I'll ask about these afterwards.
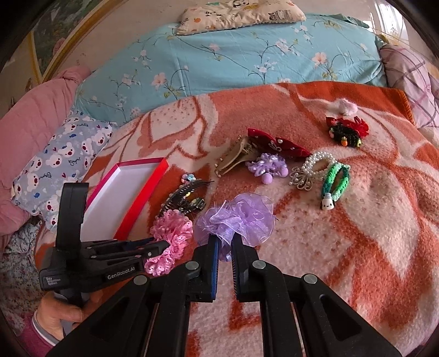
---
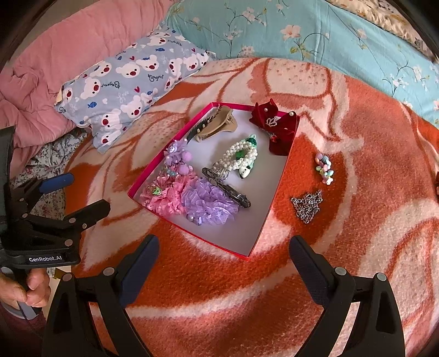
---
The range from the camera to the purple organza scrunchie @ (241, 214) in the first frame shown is twelve centimetres.
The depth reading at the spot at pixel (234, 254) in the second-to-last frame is nine centimetres.
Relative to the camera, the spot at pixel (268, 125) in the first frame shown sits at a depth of thirty-seven centimetres.
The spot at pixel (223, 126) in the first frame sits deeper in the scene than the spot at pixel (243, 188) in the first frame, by seventeen centimetres.
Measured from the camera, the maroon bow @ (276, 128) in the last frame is twenty-seven centimetres away.
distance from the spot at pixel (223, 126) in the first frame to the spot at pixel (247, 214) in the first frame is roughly thirty-eight centimetres
